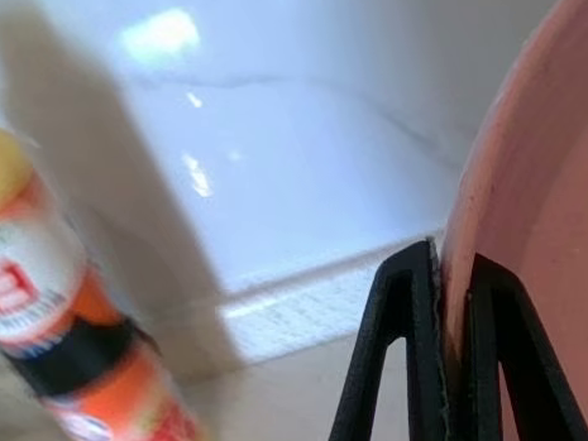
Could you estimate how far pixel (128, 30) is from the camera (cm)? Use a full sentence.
From the lens, pixel (128, 30) is about 40.3 centimeters away.

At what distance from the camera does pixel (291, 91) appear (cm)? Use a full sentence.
Pixel (291, 91) is at a depth of 41.9 centimeters.

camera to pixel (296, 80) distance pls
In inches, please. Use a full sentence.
From the lens, pixel (296, 80) is about 16.4 inches away.

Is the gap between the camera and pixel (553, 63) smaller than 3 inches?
Nope.

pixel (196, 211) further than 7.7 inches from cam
Yep.

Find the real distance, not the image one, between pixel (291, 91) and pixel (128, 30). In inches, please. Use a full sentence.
The segment joining pixel (291, 91) and pixel (128, 30) has a length of 3.2 inches.

